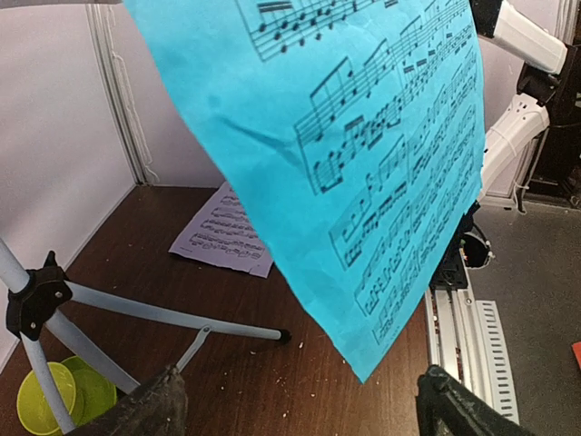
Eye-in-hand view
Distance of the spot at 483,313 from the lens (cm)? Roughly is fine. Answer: I'd estimate 42 centimetres.
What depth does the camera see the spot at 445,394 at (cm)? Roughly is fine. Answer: The depth is 7 centimetres.
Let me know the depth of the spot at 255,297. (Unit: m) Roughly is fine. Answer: I'd say 0.48 metres.
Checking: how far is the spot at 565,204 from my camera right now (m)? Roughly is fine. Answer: 0.61 metres.
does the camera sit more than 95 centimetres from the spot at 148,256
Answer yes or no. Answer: no
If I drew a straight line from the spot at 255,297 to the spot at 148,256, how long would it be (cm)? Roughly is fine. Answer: Best guess: 24 centimetres.
